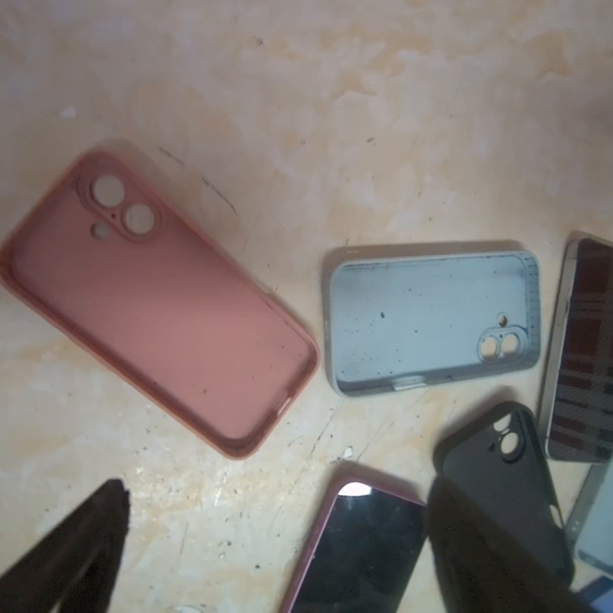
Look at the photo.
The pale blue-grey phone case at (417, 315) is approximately 8 centimetres in width.
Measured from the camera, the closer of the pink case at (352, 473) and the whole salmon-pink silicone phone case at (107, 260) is the whole salmon-pink silicone phone case.
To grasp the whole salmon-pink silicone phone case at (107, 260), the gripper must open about 8 centimetres.
